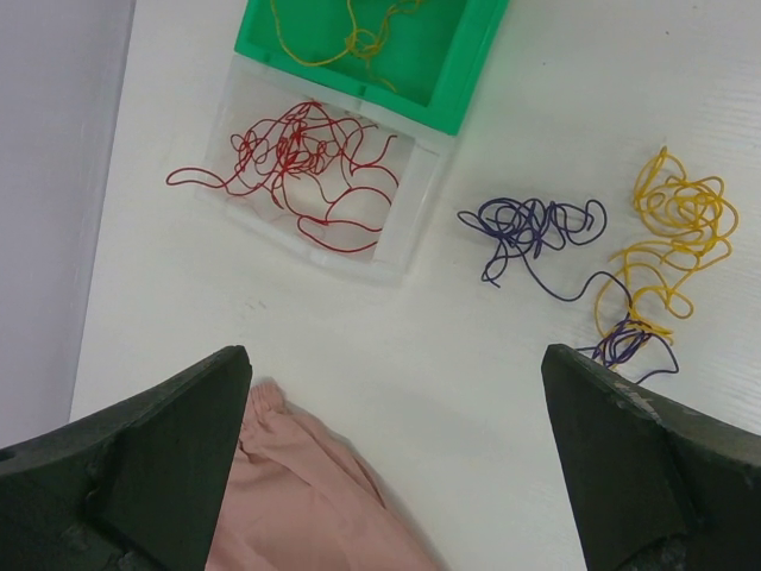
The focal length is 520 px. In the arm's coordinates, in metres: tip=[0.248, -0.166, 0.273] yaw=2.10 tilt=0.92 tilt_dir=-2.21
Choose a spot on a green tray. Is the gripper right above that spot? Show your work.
Green tray: at (436, 100)
Going straight down, the gripper lands at: (559, 293)
Offset right in the picture ~ -0.079 m
Offset up in the picture ~ 0.139 m
Picture right, in the arm's axes = (cos(yaw), sin(yaw)) = (cos(2.10), sin(2.10)) = (-0.505, 0.863)
Picture up, in the arm's axes = (-sin(yaw), cos(yaw)) = (-0.863, -0.505)
Move = offset right * picture right + offset up * picture up = -0.079 * (-0.505, 0.863) + 0.139 * (-0.863, -0.505) = (-0.080, -0.138) m
Target = tip + move = (0.248, -0.166) + (-0.080, -0.138) = (0.168, -0.304) m
Distance to move = sqrt((-0.080)**2 + (-0.138)**2) = 0.160 m
Lined up (within 0.02 m)? 0.160 >= 0.02, so no
